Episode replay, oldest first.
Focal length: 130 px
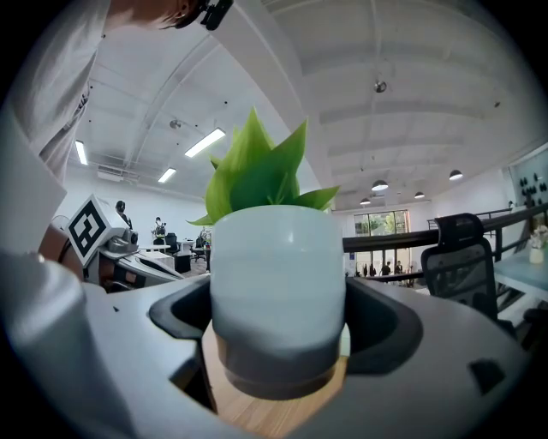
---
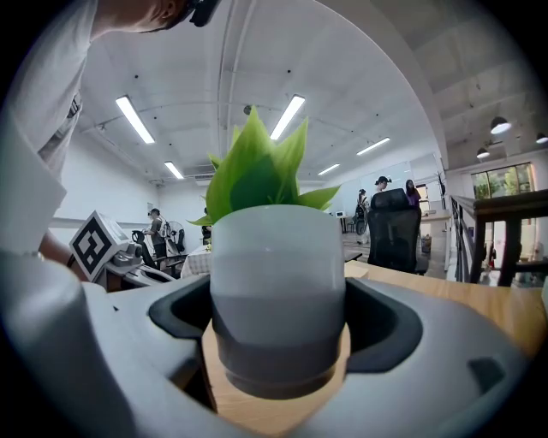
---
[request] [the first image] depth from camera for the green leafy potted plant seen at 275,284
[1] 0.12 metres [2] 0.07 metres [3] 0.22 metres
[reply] 2
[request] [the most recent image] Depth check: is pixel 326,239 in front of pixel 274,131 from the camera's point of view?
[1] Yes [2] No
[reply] 1
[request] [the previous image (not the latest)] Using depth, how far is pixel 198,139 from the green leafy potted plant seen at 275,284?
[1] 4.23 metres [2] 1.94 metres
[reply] 1
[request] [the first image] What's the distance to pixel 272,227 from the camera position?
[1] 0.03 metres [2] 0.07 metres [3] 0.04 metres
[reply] 2
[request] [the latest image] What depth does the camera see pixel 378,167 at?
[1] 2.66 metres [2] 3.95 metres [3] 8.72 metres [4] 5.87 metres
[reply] 2
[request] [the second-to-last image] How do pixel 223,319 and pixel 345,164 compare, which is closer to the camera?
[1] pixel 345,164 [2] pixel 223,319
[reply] 2
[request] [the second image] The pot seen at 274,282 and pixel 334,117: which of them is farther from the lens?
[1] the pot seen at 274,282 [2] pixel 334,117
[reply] 2
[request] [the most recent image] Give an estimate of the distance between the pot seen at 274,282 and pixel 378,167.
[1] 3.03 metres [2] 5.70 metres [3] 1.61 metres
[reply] 2
